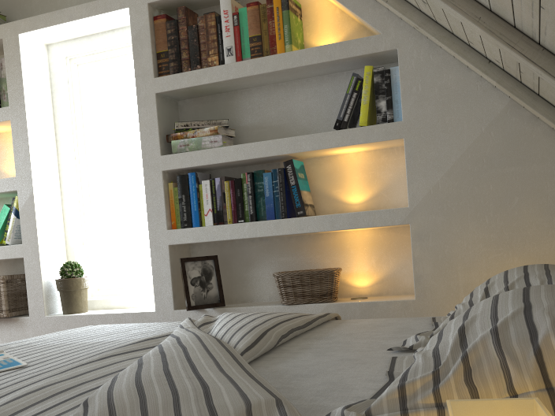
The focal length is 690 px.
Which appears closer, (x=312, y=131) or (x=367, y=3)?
(x=367, y=3)

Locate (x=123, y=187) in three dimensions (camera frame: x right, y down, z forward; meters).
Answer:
(-0.78, -0.10, 3.50)

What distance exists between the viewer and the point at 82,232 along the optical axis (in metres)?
3.47

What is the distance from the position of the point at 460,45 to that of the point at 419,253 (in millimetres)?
818

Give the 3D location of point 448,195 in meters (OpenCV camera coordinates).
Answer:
(0.63, -0.04, 2.59)

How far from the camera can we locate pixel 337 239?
9.64 feet

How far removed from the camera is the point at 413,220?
2.63 metres

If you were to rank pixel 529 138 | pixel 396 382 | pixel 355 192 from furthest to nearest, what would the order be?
pixel 355 192
pixel 529 138
pixel 396 382

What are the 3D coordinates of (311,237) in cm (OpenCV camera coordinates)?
(14, 13, 298)

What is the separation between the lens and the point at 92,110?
3566 millimetres

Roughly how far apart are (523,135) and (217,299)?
1358 mm

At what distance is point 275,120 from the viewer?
3.05 m

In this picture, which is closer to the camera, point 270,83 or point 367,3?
point 367,3

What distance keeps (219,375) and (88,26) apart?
257 centimetres

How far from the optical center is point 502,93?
2.54 metres

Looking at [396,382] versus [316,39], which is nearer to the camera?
[396,382]

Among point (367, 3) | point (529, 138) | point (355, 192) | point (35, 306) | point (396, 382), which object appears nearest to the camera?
point (396, 382)

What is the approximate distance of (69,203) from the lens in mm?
3415

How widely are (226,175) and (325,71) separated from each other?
626 millimetres

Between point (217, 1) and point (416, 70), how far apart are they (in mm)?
978

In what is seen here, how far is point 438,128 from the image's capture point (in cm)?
261

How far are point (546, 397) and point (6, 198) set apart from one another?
3231 mm

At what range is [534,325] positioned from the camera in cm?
90
